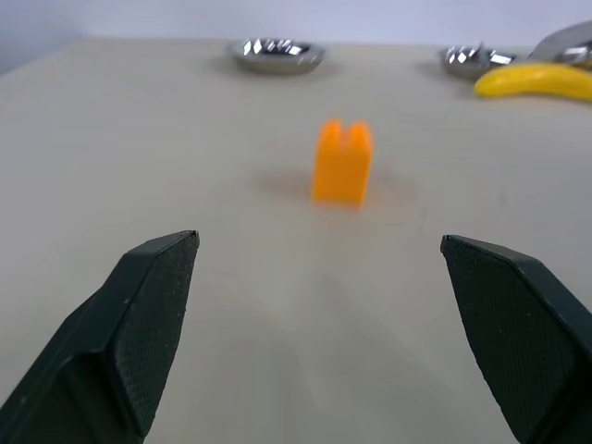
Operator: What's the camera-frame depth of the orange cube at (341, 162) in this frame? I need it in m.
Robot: 0.222 m
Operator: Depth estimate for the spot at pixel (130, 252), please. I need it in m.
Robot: 0.076 m
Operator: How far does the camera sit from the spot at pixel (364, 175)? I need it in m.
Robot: 0.224 m
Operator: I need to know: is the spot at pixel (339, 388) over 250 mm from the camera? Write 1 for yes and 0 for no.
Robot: 0
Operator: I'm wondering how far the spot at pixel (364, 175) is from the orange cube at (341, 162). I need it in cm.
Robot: 1.7 cm
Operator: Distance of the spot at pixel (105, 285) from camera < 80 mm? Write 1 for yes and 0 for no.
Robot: 1
